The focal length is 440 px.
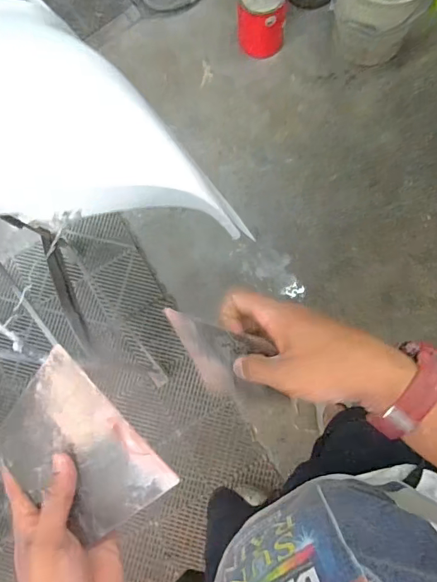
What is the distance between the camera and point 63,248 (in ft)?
4.641

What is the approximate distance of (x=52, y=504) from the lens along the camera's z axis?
0.322 m

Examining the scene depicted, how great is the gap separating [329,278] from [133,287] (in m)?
0.637

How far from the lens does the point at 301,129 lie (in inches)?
61.98

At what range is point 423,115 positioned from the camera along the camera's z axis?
1.447m

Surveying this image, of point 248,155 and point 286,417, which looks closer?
point 286,417

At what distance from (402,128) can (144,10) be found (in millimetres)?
988

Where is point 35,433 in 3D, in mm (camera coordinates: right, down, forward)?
(-150, 117, 361)

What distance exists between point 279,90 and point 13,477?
4.985ft

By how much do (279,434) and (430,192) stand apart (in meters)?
0.894

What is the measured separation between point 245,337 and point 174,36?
5.257 feet

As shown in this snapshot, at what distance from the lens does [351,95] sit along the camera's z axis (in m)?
1.556

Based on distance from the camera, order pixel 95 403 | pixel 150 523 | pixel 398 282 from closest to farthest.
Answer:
pixel 95 403, pixel 150 523, pixel 398 282

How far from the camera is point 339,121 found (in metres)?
1.564

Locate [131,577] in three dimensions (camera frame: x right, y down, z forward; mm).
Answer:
(-257, 844, 1276)

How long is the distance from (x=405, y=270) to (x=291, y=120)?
656 millimetres

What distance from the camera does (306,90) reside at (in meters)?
1.564

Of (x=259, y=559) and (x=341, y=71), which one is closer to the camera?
(x=259, y=559)

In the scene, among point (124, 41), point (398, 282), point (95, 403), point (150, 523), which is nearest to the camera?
point (95, 403)

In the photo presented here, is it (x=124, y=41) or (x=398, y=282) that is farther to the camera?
(x=124, y=41)

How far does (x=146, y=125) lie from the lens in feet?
2.419

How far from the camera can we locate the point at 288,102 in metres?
1.576

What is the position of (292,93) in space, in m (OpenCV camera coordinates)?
(0.259, -0.692, 1.570)
